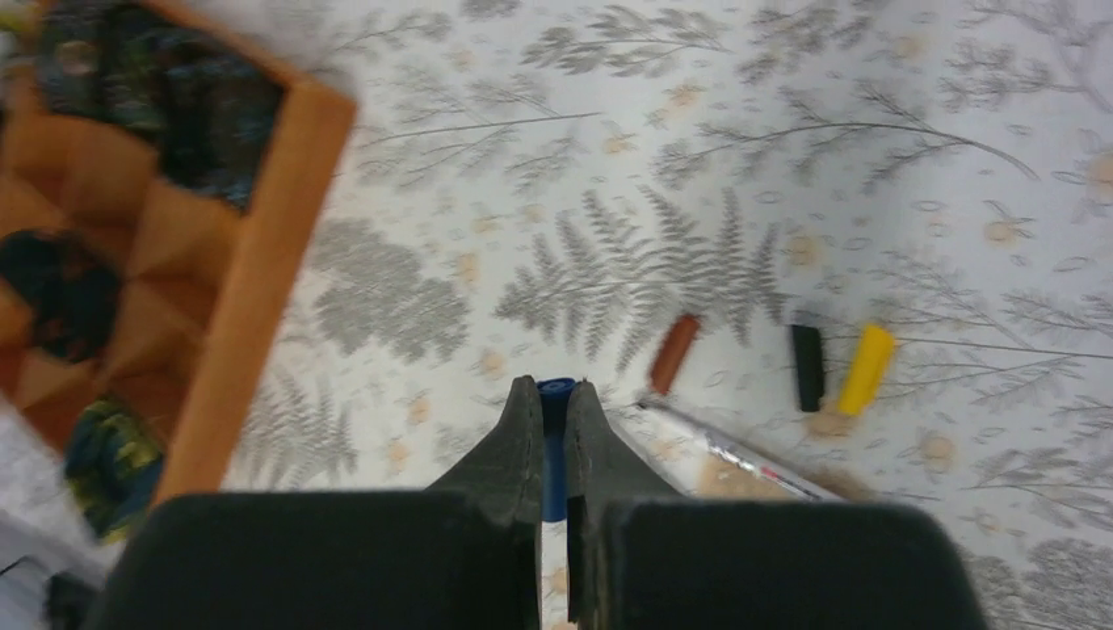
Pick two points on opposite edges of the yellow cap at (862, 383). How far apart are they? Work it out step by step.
Physical span ~ 4.1 cm
Opposite edges: (851, 415), (882, 328)
Apparent span = sqrt((882 - 851)**2 + (415 - 328)**2) = 92 px
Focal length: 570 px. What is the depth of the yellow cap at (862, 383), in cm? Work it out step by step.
Distance = focal length * physical span / apparent span = 570 * 4.1 / 92 = 25.4 cm
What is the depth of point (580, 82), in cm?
30.1
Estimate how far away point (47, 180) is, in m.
0.44
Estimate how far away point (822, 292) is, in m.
0.27
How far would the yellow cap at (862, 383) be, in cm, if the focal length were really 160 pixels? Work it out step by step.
Distance = focal length * physical span / apparent span = 160 * 4.1 / 92 = 7.1 cm
